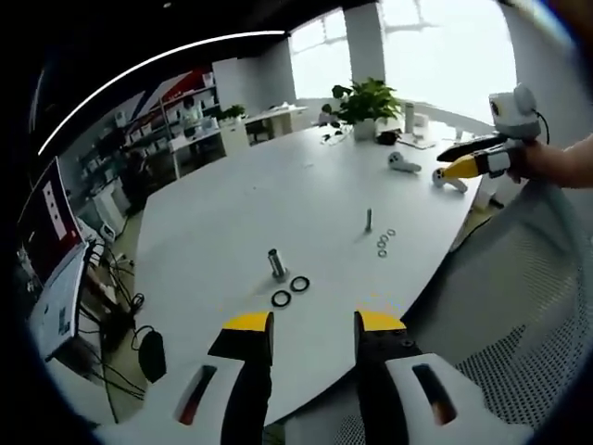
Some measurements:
estimated depth of pixel [366, 356] = 6.2 cm
pixel [266, 112] range from camera = 316.3 cm
pixel [283, 95] depth from viewpoint = 403.7 cm
camera-to-pixel [233, 158] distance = 100.2 cm
depth offset pixel [267, 139] relative to pixel [214, 306] = 371.9 cm
